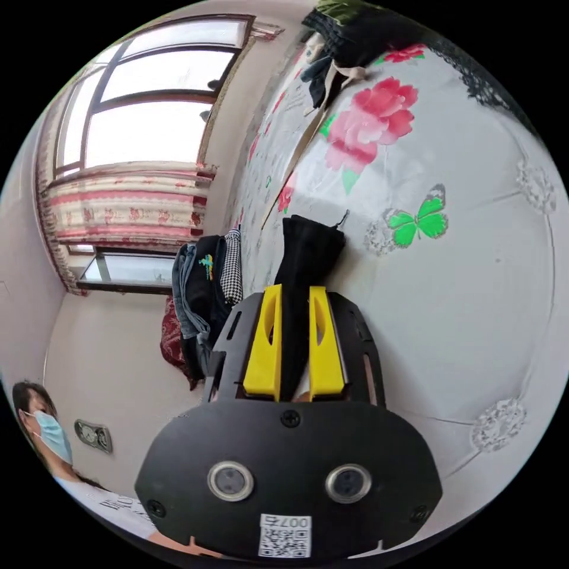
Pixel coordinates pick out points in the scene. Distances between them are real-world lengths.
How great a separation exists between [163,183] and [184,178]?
240 millimetres

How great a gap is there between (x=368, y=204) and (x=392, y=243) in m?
0.049

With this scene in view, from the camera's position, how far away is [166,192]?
1.240 meters

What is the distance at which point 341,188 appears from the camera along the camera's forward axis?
6.63 inches

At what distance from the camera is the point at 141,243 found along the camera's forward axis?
149.6 centimetres

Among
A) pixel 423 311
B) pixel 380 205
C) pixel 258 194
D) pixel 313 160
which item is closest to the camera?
pixel 423 311

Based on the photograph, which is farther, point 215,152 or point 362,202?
point 215,152

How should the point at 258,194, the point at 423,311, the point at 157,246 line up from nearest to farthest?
the point at 423,311 < the point at 258,194 < the point at 157,246

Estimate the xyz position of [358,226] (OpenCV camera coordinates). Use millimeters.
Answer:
(71, -63, 146)

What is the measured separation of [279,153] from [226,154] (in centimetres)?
136.9

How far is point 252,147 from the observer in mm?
924

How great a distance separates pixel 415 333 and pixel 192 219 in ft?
6.601

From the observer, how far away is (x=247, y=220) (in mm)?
678

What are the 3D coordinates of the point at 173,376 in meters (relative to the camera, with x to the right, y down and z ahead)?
(-1.343, 1.032, 1.579)

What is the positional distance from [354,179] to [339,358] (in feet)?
0.583

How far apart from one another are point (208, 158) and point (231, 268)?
1.375 metres

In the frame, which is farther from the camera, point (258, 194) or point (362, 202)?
point (258, 194)

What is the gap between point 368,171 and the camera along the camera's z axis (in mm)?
130

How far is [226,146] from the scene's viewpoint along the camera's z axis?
118.0 centimetres

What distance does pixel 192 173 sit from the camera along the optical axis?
1.214 m

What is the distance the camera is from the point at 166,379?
1.515 m

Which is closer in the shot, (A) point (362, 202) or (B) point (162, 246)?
(A) point (362, 202)

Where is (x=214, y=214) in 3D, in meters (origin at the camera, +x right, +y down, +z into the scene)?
(-0.781, -0.844, 1.633)
